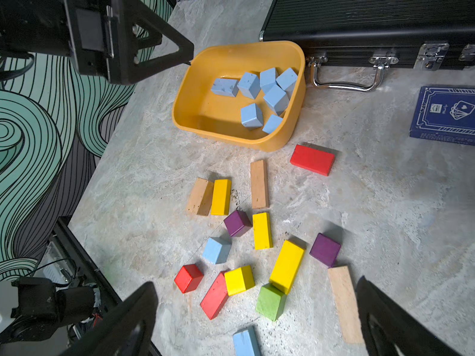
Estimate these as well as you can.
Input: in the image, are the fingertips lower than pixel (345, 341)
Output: No.
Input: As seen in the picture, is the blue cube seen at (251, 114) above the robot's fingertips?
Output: Yes.
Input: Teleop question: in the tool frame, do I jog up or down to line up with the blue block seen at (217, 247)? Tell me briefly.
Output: Go down.
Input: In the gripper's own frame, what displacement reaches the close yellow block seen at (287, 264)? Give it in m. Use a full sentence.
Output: The gripper should go 0.049m to the right, 0.139m down and 0.140m forward.
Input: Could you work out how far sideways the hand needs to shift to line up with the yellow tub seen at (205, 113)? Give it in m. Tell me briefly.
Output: Maybe 0.101m to the left.
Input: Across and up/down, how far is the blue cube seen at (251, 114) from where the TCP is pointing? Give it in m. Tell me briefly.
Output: Go 0.002m to the left and 0.023m up.
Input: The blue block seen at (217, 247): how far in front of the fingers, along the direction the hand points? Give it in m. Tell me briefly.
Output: About 0.175m, forward only.
